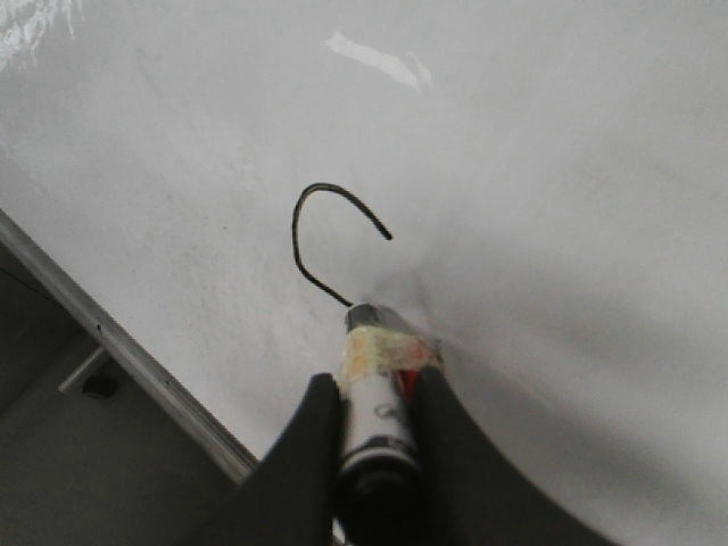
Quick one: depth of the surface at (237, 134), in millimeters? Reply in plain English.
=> Seen from the camera, the surface at (237, 134) lies at a depth of 235 millimeters.
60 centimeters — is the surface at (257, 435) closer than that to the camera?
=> yes
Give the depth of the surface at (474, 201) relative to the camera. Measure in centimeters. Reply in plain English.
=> The surface at (474, 201) has a depth from the camera of 18.2 centimeters.
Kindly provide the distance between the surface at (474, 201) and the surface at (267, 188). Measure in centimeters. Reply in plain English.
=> From the surface at (474, 201) to the surface at (267, 188) it is 9.2 centimeters.
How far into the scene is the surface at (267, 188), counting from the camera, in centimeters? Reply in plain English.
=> The camera is separated from the surface at (267, 188) by 23.2 centimeters.
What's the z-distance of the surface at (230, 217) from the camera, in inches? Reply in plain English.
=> The z-distance from the camera to the surface at (230, 217) is 9.8 inches.
